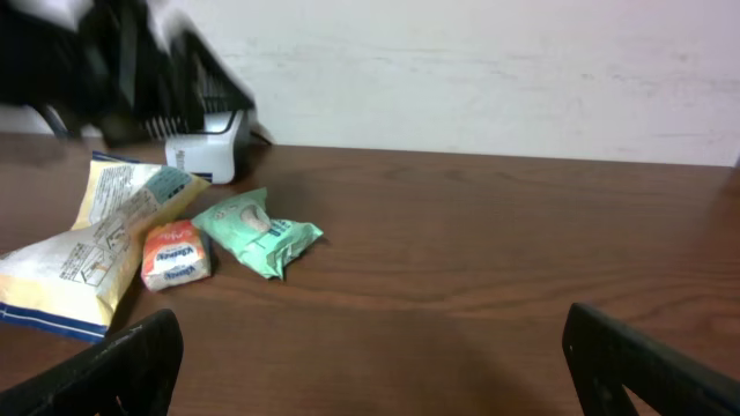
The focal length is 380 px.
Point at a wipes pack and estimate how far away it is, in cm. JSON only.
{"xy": [65, 275], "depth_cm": 28.1}
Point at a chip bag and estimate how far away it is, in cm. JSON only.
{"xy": [266, 242], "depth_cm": 33.9}
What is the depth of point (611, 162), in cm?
59.0
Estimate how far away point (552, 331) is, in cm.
30.2
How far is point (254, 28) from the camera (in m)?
0.529
